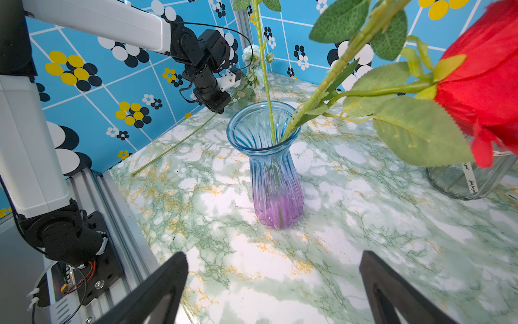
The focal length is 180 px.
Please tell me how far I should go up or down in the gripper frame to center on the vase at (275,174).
Down by 5.1 centimeters.
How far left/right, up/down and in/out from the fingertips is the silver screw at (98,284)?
Left by 32.0 centimeters, down by 25.7 centimeters, forward by 13.8 centimeters.
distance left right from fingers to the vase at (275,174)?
Right by 0.8 centimeters.
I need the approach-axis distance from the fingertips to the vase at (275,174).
Roughly 16.7 centimeters.
